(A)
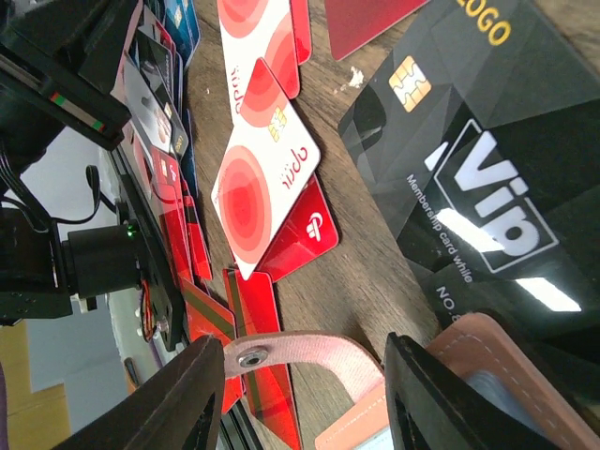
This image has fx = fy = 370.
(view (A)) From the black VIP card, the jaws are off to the left as seen in the photo.
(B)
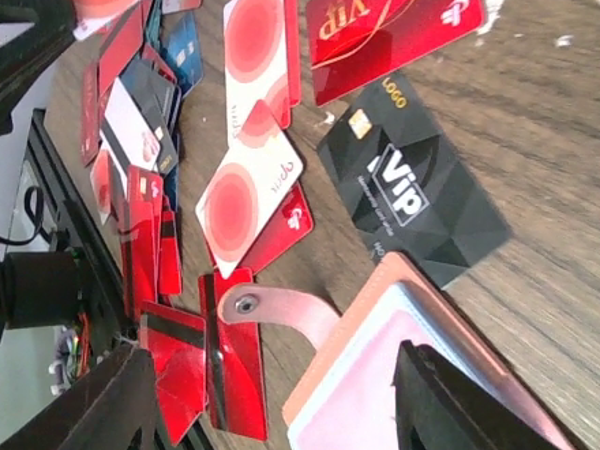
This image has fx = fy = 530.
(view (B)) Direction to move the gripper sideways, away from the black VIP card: left.
